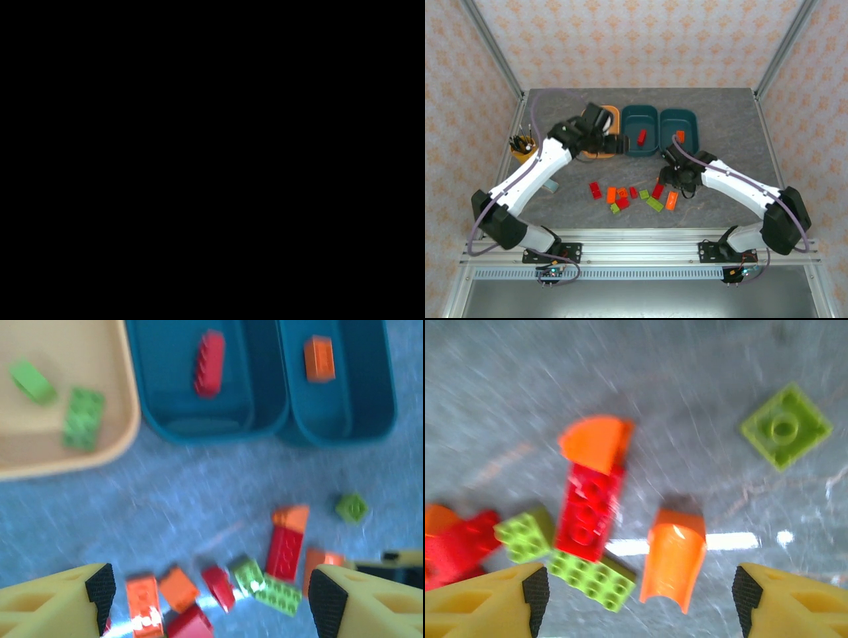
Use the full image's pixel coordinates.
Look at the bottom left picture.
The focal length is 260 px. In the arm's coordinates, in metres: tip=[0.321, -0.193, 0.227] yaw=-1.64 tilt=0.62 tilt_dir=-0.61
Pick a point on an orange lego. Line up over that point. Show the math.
Orange lego: at (319, 357)
Where the gripper would land: (149, 523)
Offset right in the image ≈ 0.224 m
Offset up in the image ≈ 0.215 m
Image right, in the arm's axes = (cos(yaw), sin(yaw)) = (cos(-1.64), sin(-1.64)) = (-0.069, -0.998)
Image up, in the arm's axes = (-sin(yaw), cos(yaw)) = (0.998, -0.069)
Move = offset right × image right + offset up × image up = 0.224 × (-0.069, -0.998) + 0.215 × (0.998, -0.069) = (0.199, -0.238) m
Goal = tip + move = (0.321, -0.193) + (0.199, -0.238) = (0.520, -0.431) m
Length of the move = √(0.199² + (-0.238)²) = 0.310 m
Lined up already (within 0.02 m)? 0.310 ≥ 0.02, so no
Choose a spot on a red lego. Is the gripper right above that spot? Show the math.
Red lego: at (209, 362)
Where the gripper would land: (149, 523)
Offset right in the image ≈ 0.063 m
Offset up in the image ≈ 0.181 m
Image right, in the arm's axes = (cos(yaw), sin(yaw)) = (cos(-1.64), sin(-1.64)) = (-0.069, -0.998)
Image up, in the arm's axes = (-sin(yaw), cos(yaw)) = (0.998, -0.069)
Move = offset right × image right + offset up × image up = 0.063 × (-0.069, -0.998) + 0.181 × (0.998, -0.069) = (0.176, -0.075) m
Goal = tip + move = (0.321, -0.193) + (0.176, -0.075) = (0.497, -0.268) m
Length of the move = √(0.176² + (-0.075)²) = 0.191 m
Lined up (within 0.02 m)? 0.191 ≥ 0.02, so no
